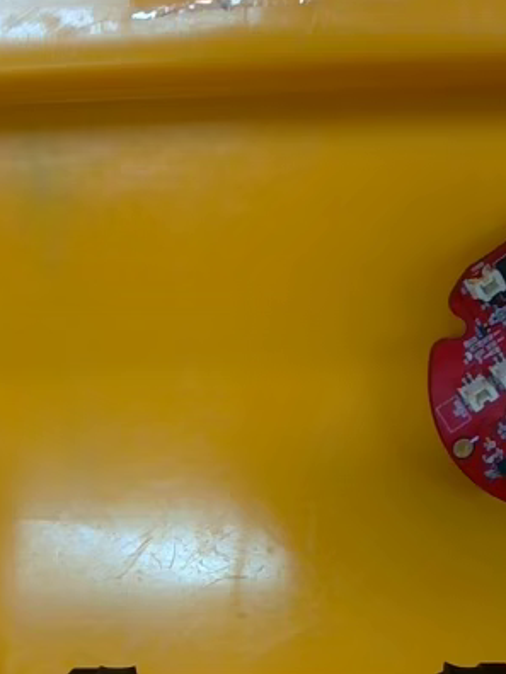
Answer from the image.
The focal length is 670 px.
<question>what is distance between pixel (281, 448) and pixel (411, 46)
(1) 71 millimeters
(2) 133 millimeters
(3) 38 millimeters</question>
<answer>(2)</answer>
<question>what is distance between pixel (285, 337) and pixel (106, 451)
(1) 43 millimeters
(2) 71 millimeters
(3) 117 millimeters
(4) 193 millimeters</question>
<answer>(2)</answer>
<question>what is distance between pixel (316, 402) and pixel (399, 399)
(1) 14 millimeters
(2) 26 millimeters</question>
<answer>(2)</answer>
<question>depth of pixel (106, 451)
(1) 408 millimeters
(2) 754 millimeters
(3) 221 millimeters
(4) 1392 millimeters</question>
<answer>(3)</answer>
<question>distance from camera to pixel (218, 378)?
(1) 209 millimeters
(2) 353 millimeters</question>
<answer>(1)</answer>
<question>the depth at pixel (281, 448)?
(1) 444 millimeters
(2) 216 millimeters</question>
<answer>(2)</answer>
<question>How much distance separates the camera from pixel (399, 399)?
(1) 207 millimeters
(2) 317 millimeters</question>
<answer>(1)</answer>
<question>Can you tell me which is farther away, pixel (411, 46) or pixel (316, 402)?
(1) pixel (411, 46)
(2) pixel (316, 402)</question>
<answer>(2)</answer>
